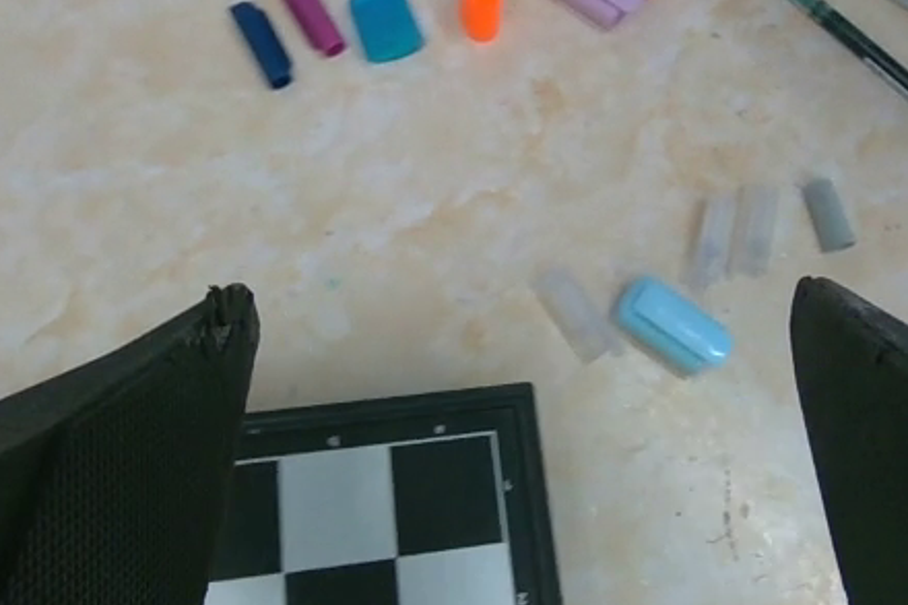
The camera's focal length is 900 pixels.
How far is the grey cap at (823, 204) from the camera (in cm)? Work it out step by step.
True size ~ 3.3 cm
Endpoints: (815, 179), (840, 251)
Size in pixels = sqrt((840 - 815)**2 + (251 - 179)**2) = 76 px
Depth = focal length * true size / size in pixels = 900 * 3.3 / 76 = 39.1 cm
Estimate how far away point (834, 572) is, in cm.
33.4
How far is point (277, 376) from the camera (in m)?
0.34
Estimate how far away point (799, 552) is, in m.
0.34
